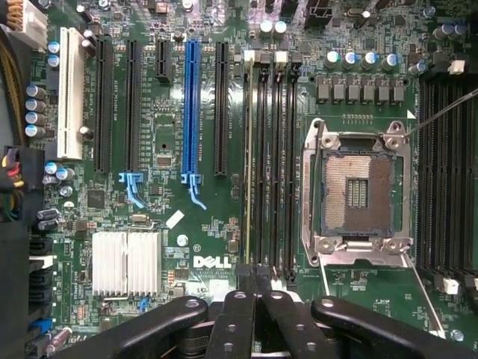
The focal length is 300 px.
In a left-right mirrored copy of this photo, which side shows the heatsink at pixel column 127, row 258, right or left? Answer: right
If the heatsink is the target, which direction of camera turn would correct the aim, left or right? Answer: left
